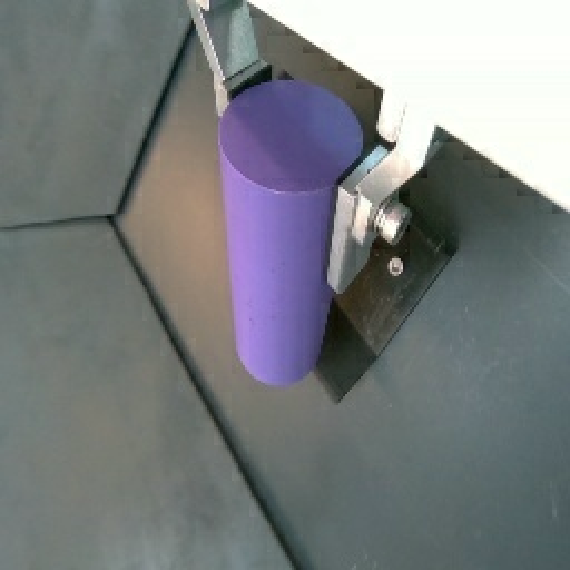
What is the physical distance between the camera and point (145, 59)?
13.54 inches

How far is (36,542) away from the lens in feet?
0.94

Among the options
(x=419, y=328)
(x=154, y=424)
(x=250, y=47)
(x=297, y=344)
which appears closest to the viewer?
(x=250, y=47)

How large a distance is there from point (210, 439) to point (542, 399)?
255 millimetres

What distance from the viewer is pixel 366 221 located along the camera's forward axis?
10.8cm

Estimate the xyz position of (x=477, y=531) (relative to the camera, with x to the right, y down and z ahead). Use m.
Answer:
(0.129, 0.120, 0.224)

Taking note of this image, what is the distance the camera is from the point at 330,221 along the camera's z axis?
0.407 ft

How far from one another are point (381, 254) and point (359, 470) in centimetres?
12.5

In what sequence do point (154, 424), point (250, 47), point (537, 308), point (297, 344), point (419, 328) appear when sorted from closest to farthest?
point (250, 47) < point (297, 344) < point (537, 308) < point (419, 328) < point (154, 424)

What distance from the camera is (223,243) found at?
330 mm

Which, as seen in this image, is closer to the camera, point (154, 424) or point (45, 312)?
point (154, 424)

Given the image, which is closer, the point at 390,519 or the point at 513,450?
the point at 513,450

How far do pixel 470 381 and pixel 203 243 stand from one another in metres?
0.24

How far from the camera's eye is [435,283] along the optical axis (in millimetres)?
234

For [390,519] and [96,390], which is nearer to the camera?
[390,519]

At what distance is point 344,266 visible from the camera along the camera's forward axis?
129 millimetres

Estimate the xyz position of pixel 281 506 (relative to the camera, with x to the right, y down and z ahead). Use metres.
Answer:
(0.003, 0.146, 0.303)

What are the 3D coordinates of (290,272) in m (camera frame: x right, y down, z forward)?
(0.005, -0.004, 0.135)

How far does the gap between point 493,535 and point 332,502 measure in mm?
110

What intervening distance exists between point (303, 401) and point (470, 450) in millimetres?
123

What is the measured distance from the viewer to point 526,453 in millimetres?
209

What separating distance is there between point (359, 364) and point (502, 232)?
0.359 ft

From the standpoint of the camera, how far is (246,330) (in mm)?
168
